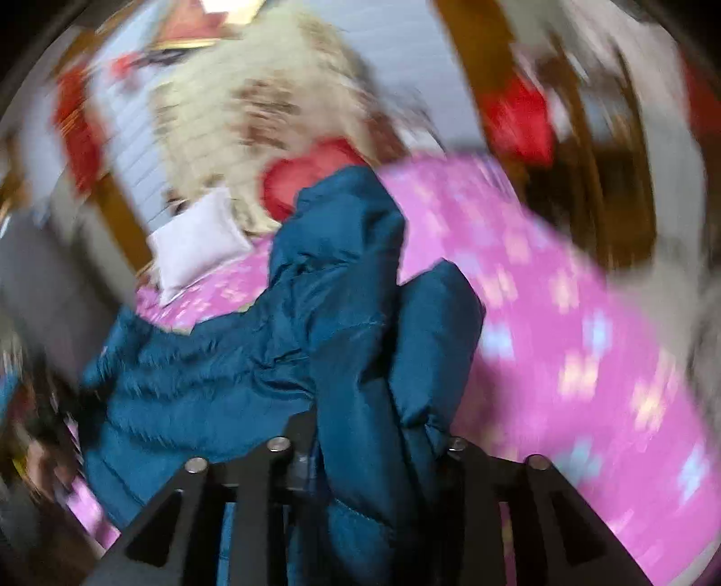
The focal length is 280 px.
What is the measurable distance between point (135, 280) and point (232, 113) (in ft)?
4.27

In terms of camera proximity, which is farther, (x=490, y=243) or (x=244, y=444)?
(x=490, y=243)

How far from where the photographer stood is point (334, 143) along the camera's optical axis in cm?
96.0

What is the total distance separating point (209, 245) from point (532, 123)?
1.24m

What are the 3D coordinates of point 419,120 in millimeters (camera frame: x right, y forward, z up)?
(234, 933, 835)

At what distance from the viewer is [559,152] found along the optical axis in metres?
0.65

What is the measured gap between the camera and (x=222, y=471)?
0.07m

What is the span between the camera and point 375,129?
83.4 centimetres

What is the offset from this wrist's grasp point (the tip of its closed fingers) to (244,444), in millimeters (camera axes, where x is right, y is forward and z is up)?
(-79, 28, -45)

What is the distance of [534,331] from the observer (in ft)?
0.79

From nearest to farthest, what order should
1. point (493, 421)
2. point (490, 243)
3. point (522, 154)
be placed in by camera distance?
point (493, 421) < point (490, 243) < point (522, 154)

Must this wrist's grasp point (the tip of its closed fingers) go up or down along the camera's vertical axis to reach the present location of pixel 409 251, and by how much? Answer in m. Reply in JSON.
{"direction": "up", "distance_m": 0.150}

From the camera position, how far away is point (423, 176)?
72.6 centimetres

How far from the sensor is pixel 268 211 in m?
1.04

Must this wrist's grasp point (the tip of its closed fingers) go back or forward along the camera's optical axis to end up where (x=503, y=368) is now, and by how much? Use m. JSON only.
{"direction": "forward", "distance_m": 0.098}

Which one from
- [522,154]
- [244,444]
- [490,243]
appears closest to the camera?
[244,444]

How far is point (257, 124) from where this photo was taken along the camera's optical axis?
33.51 inches

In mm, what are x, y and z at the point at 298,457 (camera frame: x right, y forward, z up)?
(-20, 76, -42)

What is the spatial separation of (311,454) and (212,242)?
1.02m

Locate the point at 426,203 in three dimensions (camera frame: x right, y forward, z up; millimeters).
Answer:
(136, 555, 250)

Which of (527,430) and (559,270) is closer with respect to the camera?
(527,430)

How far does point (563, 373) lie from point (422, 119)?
1155 millimetres

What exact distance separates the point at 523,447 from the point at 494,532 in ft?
0.53

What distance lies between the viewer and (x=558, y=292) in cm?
26.2

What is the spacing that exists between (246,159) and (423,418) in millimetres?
1210

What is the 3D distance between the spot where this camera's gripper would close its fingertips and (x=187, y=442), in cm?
14.9

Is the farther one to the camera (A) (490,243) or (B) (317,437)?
(A) (490,243)
